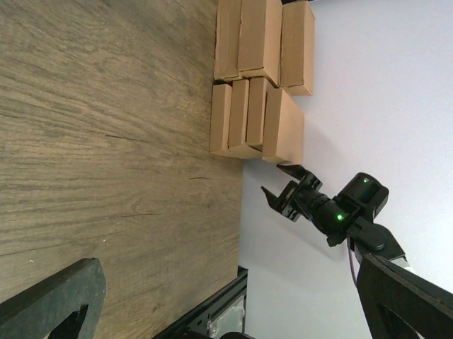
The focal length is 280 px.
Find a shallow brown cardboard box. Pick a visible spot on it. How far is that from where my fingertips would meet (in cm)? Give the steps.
Where the fingertips would meet: at (231, 272), depth ≈ 9.5 cm
Shallow brown cardboard box: at (284, 123), depth ≈ 55.4 cm
Ahead = object depth − fingertip depth = 55.4 − 9.5 = 45.9 cm
Right of the fingertips ≈ 10.9 cm
Down from the fingertips ≈ -13.2 cm
Straight-line distance = √(ahead² + right² + down²) = √(45.9² + 10.9² + (-13.2)²) = 49.0 cm
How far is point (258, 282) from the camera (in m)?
0.750
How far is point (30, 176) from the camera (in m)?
0.260
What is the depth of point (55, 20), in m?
0.275
